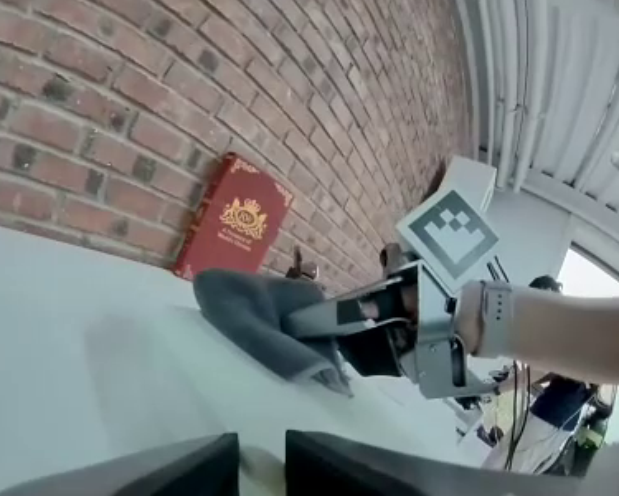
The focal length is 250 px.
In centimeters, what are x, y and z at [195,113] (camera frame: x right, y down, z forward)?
(-20.2, -26.6, 43.5)

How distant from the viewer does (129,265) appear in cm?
37.5

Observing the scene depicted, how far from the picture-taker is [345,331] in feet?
0.64

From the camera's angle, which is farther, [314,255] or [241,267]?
[314,255]

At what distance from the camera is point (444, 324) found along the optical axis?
0.16 metres

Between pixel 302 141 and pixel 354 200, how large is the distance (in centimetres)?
36.1

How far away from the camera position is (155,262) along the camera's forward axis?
45.8 centimetres

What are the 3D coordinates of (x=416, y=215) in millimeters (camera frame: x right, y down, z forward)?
(81, -26, 190)

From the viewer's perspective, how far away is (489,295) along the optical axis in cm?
17.8

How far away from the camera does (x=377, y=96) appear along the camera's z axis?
846mm

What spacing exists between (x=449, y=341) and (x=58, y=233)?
0.55 meters

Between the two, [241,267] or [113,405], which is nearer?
[113,405]

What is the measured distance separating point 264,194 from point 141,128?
272mm

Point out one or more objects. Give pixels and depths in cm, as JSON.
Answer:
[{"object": "cloth", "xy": [255, 318], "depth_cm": 21.4}]

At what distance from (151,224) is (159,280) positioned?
0.396 ft

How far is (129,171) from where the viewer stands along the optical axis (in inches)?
14.70

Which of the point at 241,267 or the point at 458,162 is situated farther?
the point at 458,162

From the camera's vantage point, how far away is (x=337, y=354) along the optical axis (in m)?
0.21
